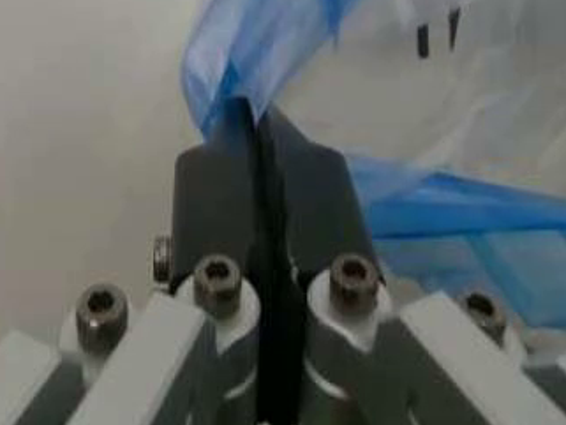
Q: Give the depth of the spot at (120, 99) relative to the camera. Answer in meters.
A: 0.356
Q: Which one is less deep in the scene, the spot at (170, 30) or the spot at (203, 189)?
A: spot at (203, 189)
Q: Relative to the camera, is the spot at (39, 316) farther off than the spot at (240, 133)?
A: Yes.
